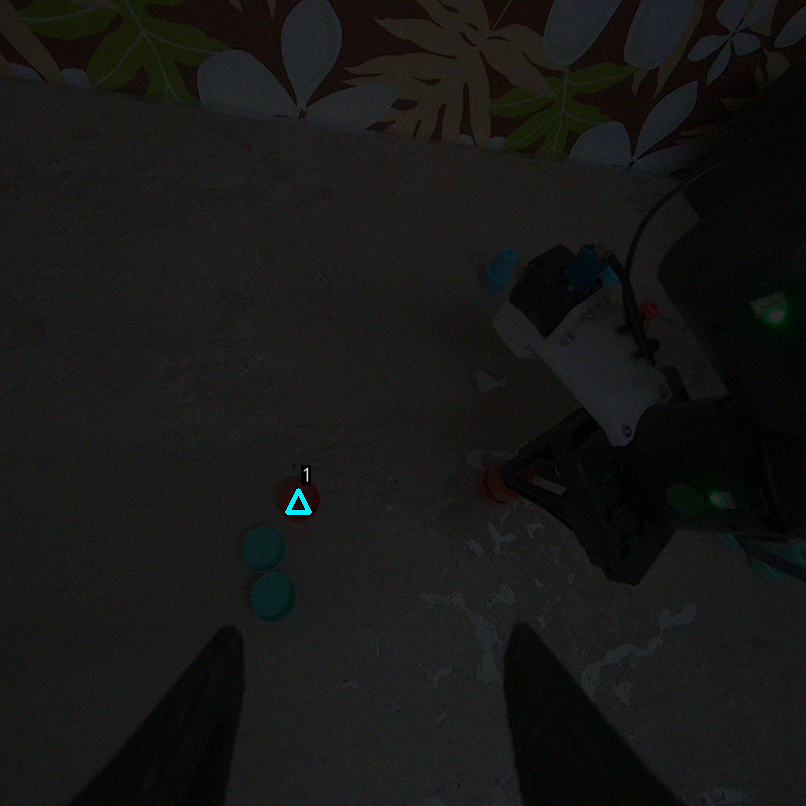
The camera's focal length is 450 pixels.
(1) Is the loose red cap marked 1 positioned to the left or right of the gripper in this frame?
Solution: left
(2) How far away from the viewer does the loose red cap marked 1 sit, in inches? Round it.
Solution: 12
